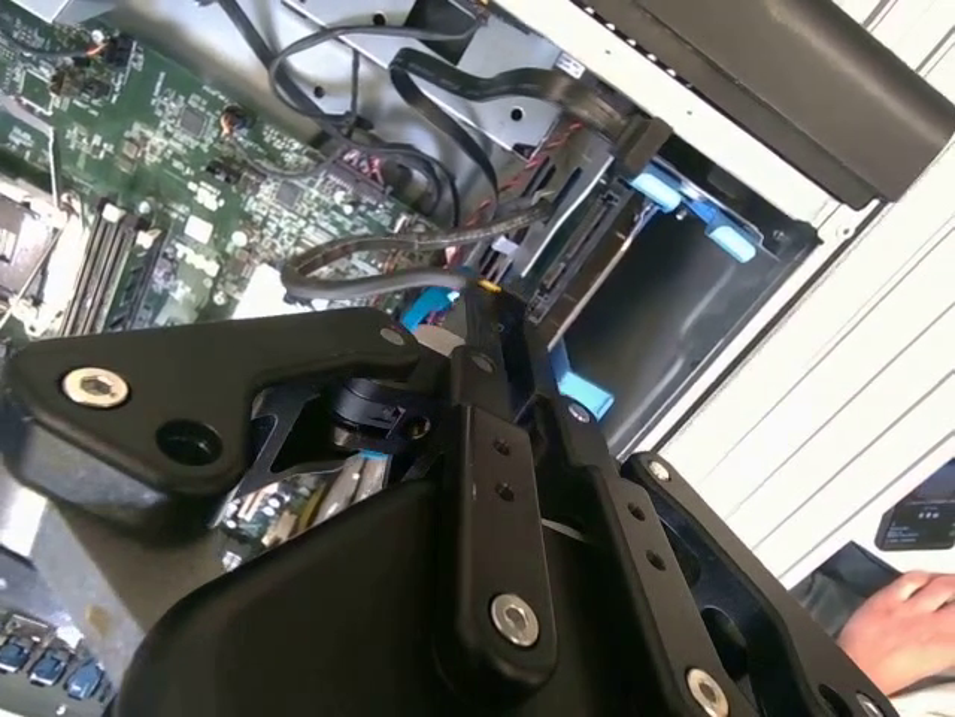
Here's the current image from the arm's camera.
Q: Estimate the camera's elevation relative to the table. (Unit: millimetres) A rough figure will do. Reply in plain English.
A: It's 333 mm up.
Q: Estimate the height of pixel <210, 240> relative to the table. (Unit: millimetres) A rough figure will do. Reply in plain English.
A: It's 0 mm up.
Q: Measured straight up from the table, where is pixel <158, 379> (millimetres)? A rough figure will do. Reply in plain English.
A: It's 267 mm up.
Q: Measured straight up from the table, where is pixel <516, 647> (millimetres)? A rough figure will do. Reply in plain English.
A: It's 290 mm up.
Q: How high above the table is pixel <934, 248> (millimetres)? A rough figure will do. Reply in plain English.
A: It's 0 mm up.
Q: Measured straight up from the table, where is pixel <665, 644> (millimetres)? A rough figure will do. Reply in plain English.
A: It's 285 mm up.
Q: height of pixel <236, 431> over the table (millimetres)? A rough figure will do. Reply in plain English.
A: It's 270 mm up.
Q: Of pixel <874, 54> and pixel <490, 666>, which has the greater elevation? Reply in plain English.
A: It's pixel <490, 666>.
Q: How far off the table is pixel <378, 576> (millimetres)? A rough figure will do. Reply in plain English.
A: Its height is 281 mm.
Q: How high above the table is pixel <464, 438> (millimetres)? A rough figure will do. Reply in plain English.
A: Its height is 255 mm.
